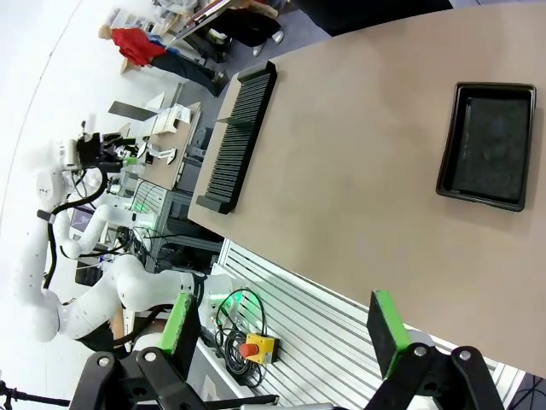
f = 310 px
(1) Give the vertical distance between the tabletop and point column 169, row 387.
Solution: 40.7cm
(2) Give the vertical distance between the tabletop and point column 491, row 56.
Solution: 0.0cm
